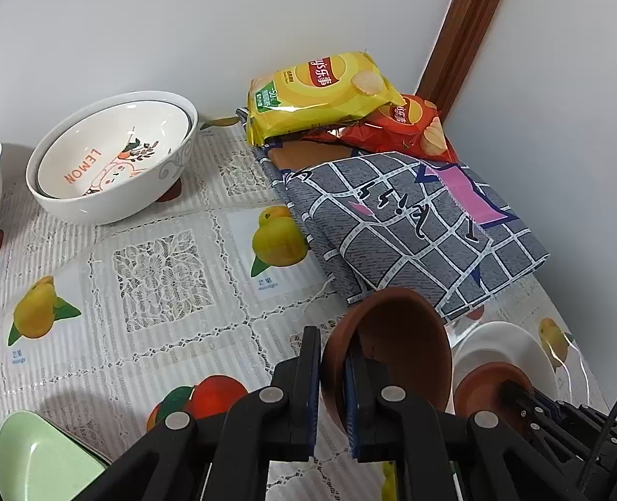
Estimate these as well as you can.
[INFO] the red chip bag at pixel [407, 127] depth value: 35 cm.
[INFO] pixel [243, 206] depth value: 30 cm.
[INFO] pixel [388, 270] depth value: 21 cm.
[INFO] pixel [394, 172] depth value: 30 cm.
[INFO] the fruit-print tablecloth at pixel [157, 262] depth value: 24 cm.
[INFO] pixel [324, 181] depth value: 27 cm.
